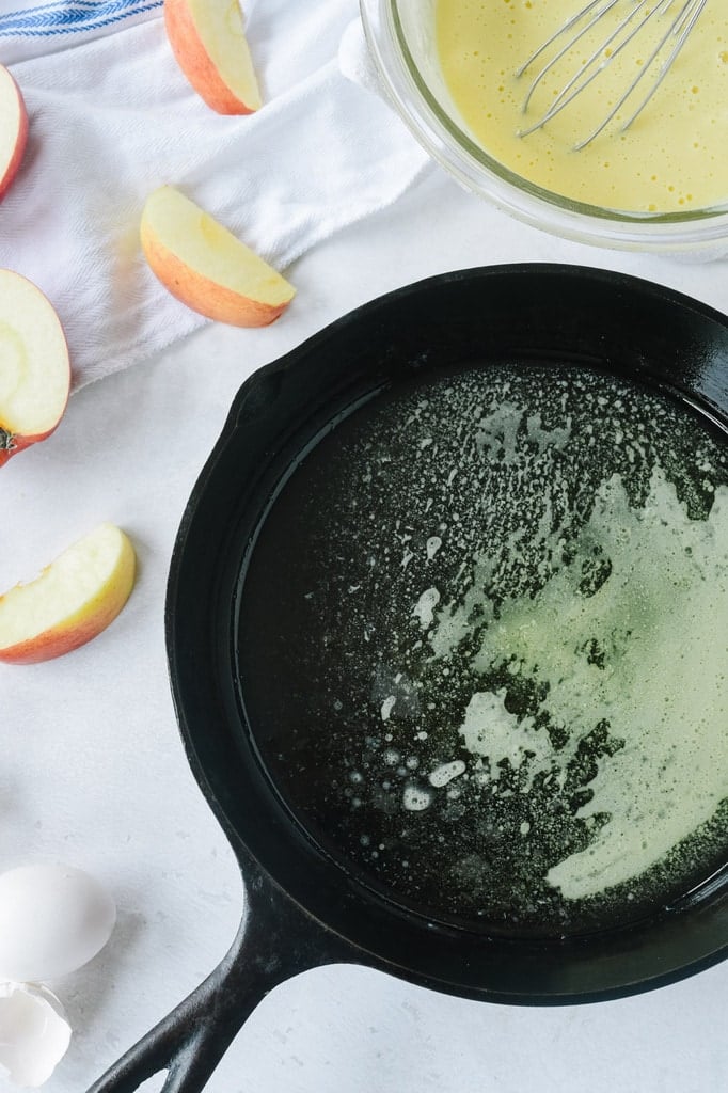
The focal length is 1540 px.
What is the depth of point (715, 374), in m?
0.577
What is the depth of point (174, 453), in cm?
58.8
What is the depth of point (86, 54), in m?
0.586
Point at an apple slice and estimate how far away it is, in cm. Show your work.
Position in the image: (209, 264)
Opposite edges: (144, 210), (275, 318)
Apparent size = sqrt((275 - 144)^2 + (318 - 210)^2) = 170 px
Physical size: about 6.3 cm
Distance from the camera = focal length * physical size / apparent size = 1540 * 6.3 / 170 = 57.1 cm
